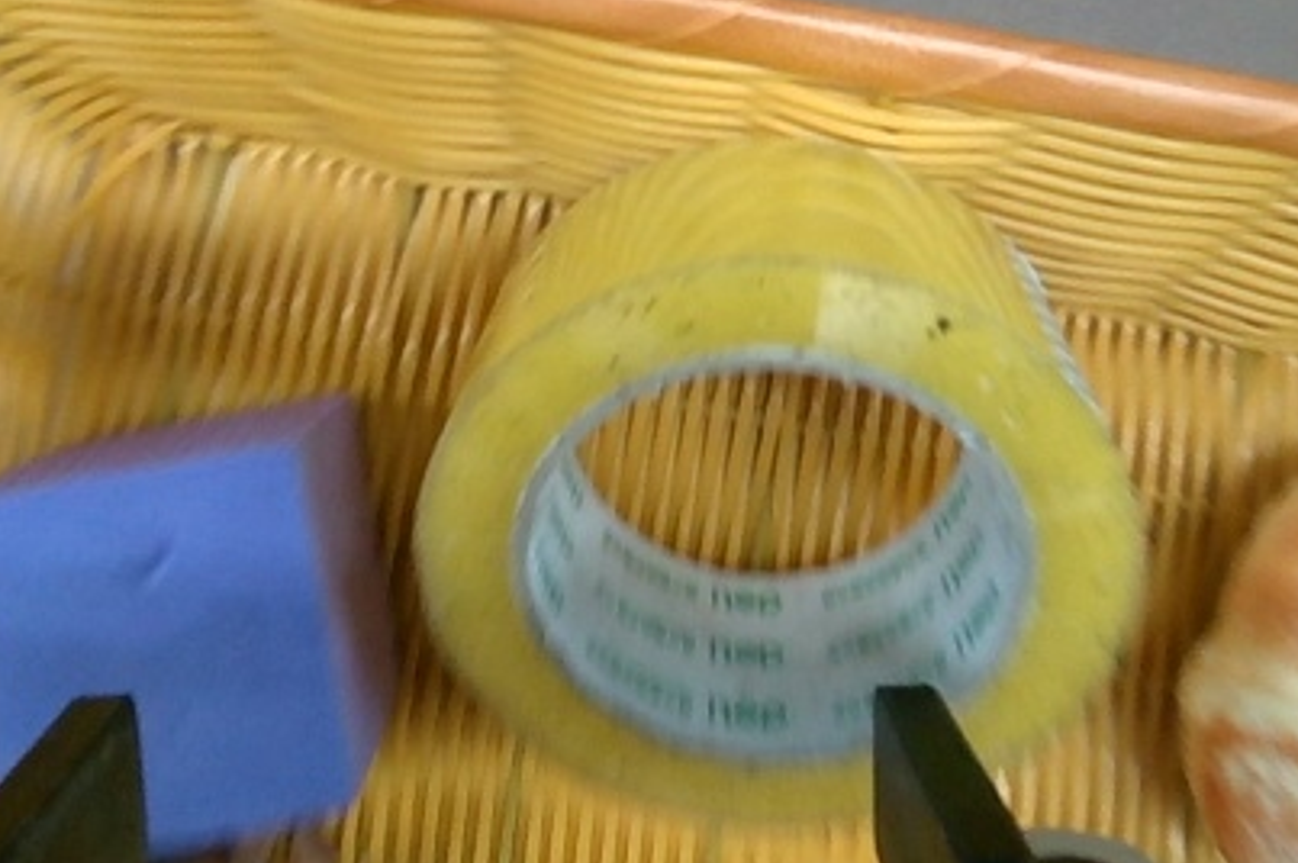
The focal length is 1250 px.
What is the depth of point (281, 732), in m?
0.199
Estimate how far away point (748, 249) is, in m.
0.177
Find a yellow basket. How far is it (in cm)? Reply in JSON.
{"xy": [66, 162], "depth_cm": 24.9}
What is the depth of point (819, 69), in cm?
19.5
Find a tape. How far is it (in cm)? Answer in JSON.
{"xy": [710, 687], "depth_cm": 22.3}
